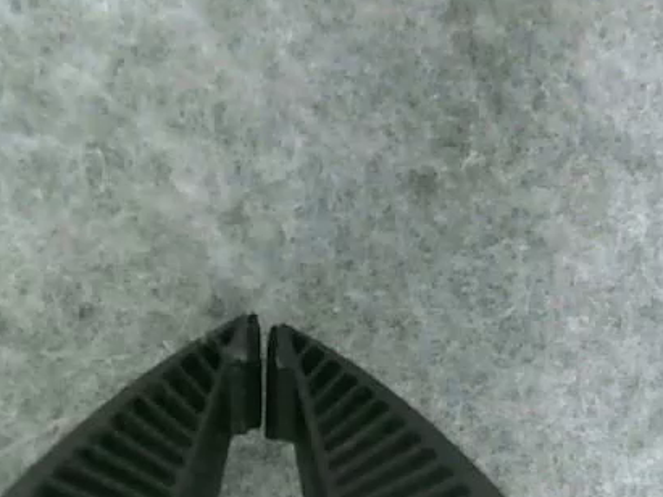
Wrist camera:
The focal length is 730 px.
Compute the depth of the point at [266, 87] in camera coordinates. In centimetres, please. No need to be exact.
13

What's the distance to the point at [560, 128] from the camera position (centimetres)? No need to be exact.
15

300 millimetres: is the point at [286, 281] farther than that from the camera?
Nope

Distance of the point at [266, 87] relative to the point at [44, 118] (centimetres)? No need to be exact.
4

